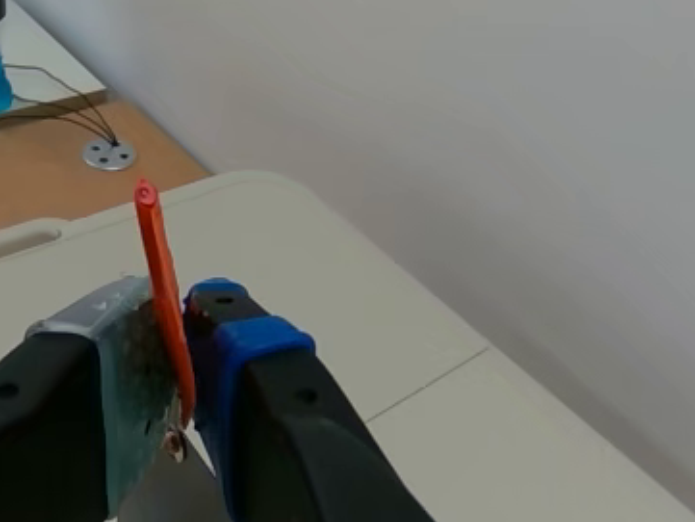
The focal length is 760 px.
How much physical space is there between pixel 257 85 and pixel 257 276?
1.291 ft

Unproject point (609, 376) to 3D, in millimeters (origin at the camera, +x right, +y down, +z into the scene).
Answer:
(231, 104, 701)

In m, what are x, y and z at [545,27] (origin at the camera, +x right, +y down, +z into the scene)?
(0.158, -0.188, 0.638)

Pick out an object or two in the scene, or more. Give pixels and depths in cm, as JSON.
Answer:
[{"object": "handle", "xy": [160, 297], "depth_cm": 11.3}]

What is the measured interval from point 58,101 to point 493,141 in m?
0.679

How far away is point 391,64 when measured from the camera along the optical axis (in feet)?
2.487

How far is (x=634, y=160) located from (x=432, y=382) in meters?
0.243

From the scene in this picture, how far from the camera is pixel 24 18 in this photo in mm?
1238

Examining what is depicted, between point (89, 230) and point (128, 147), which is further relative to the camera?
point (128, 147)

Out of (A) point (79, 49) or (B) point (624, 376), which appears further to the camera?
(A) point (79, 49)

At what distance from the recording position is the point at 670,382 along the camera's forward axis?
0.661 meters

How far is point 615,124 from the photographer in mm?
624

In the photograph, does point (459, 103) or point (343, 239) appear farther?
point (459, 103)

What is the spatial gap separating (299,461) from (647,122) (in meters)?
0.590

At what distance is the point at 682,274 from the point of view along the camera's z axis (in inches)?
24.60

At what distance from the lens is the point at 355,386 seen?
0.530 m

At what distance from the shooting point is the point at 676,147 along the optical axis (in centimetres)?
59.7

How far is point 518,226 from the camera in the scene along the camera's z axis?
2.352ft
